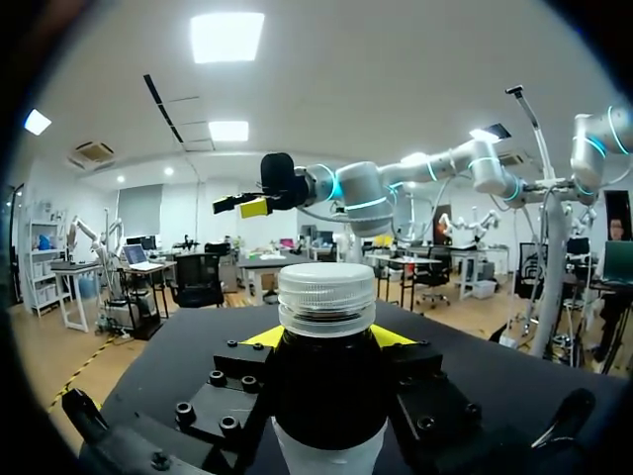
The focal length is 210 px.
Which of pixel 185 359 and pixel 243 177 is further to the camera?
pixel 243 177

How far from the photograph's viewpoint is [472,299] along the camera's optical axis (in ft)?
9.328

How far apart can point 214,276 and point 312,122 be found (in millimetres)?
1955

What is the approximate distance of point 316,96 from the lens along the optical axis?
5.467 ft

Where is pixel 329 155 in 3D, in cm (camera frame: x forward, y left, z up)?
(309.5, -9.0, 140.5)

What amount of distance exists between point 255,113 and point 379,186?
2056 mm

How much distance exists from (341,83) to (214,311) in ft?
6.449

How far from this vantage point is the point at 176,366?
0.831ft

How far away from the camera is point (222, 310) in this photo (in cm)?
56.1

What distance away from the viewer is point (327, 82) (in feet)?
4.794

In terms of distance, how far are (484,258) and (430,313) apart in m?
2.043

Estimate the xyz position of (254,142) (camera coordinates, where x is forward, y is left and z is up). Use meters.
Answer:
(2.458, 0.929, 1.380)

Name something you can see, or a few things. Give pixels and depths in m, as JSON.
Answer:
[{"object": "bottle", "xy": [330, 386], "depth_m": 0.078}]

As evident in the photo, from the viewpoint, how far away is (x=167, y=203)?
3021 mm

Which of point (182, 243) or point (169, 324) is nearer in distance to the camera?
point (169, 324)

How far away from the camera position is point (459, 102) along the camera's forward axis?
4.918 ft

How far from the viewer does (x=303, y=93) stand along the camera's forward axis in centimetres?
160.5

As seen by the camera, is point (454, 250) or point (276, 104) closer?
point (276, 104)
